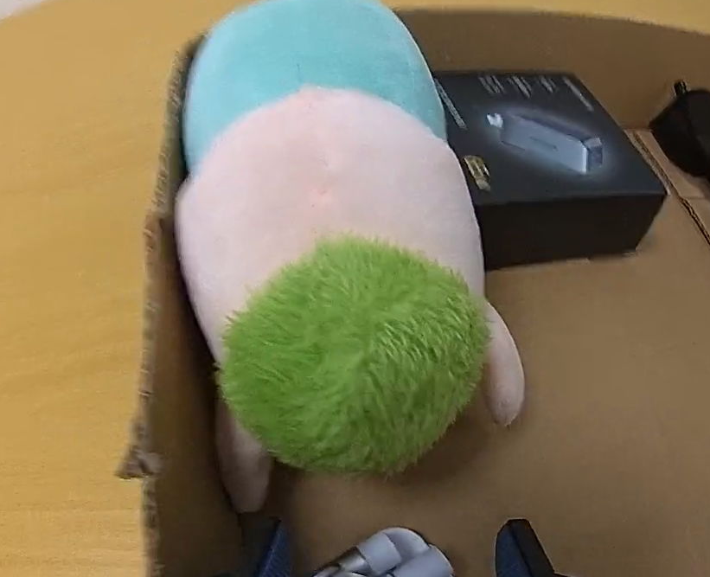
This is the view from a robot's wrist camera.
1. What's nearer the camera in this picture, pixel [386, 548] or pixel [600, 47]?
That's pixel [386, 548].
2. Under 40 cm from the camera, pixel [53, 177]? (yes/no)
Yes.
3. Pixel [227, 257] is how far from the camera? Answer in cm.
About 13.1 cm.
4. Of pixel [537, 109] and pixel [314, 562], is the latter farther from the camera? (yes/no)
No.
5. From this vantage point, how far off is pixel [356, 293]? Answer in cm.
11.0 cm, roughly.
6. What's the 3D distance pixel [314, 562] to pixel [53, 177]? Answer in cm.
I'd say 28.7 cm.
